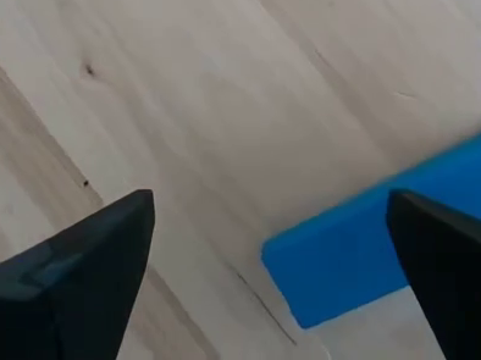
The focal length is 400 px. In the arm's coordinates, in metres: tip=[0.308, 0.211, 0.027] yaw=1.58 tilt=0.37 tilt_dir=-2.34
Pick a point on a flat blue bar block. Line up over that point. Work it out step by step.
Flat blue bar block: at (364, 244)
Where the gripper would land: (293, 185)
Offset right in the image ≈ 0.024 m
Offset up in the image ≈ -0.016 m
Image right, in the arm's axes = (cos(yaw), sin(yaw)) = (cos(1.58), sin(1.58)) = (-0.009, 1.000)
Image up, in the arm's axes = (-sin(yaw), cos(yaw)) = (-1.000, -0.009)
Move = offset right × image right + offset up × image up = 0.024 × (-0.009, 1.000) + (-0.016) × (-1.000, -0.009) = (0.016, 0.024) m
Target = tip + move = (0.308, 0.211) + (0.016, 0.024) = (0.324, 0.235) m
Length of the move = √(0.016² + 0.024²) = 0.029 m
Lined up already (within 0.02 m)? 0.029 ≥ 0.02, so no
